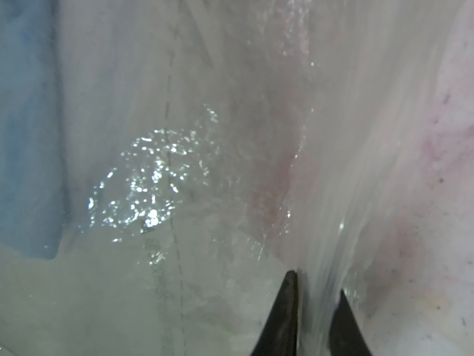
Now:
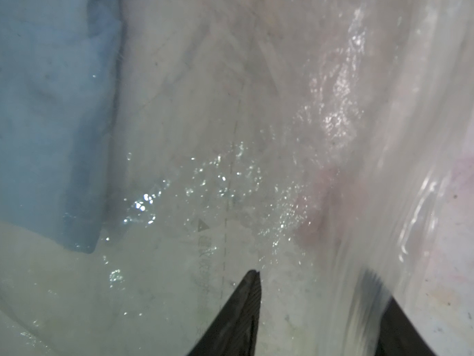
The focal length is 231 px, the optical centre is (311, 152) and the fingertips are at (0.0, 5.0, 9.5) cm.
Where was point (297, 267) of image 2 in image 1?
[259, 267]
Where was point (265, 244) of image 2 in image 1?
[220, 243]
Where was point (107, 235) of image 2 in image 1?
[66, 238]
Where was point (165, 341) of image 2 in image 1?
[134, 352]
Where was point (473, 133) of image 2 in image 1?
[461, 99]
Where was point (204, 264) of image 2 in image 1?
[157, 269]
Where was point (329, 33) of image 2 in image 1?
out of view
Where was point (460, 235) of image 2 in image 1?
[450, 227]
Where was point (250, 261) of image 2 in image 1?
[208, 263]
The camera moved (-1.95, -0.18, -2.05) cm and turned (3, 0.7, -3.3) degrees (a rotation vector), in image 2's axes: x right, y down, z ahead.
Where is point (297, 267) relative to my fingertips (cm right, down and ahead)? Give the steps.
In image 1: (259, 267)
Lens distortion: small
With the camera's turn undone = (259, 267) rotated by (-3, -0.7, 3.3) degrees = (247, 279)
Shift in x = 247 - 297 = -50 px
Pixels from centre = 247 - 311 = -64 px
Depth = (focal length · move right - pixels from centre · move ahead) / shift = (231 · (-1.95) - (-64) · (-2.05)) / (-50) = (-450.45 - 131.2) / (-50) = -581.65 / (-50) = 11.6 cm
Right of the camera ≈ -0.7 cm
Down from the camera ≈ 5.4 cm
Offset = (right, down, depth) - fingertips = (-0.7, 5.4, 11.6) - (0.0, 5.0, 9.5) = (-0.7, 0.4, 2.1) cm
Between the fingers? no
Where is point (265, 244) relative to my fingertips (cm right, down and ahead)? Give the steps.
In image 1: (220, 243)
Lens distortion: small
With the camera's turn undone = (220, 243) rotated by (-3, -0.7, 3.3) degrees = (209, 252)
Shift in x = 209 - 265 = -56 px
Pixels from centre = 209 - 311 = -102 px
Depth = (focal length · move right - pixels from centre · move ahead) / shift = (231 · (-1.95) - (-102) · (-2.05)) / (-56) = (-450.45 - 209.1) / (-56) = -659.55 / (-56) = 11.8 cm
Right of the camera ≈ -2.4 cm
Down from the camera ≈ 4.4 cm
Offset = (right, down, depth) - fingertips = (-2.4, 4.4, 11.8) - (0.0, 5.0, 9.5) = (-2.4, -0.6, 2.3) cm
Between the fingers? no
